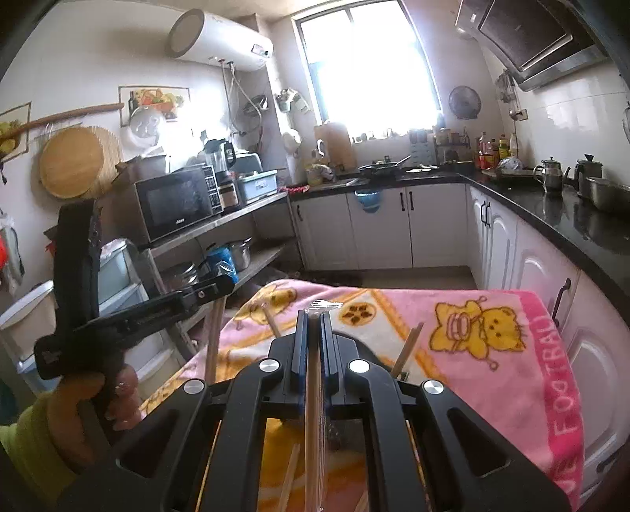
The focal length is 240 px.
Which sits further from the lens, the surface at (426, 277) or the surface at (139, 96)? The surface at (426, 277).
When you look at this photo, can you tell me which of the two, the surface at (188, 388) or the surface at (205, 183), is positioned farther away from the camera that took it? The surface at (205, 183).
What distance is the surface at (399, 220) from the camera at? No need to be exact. 154cm.
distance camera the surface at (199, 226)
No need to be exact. 104cm.
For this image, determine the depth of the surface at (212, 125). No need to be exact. 151cm.
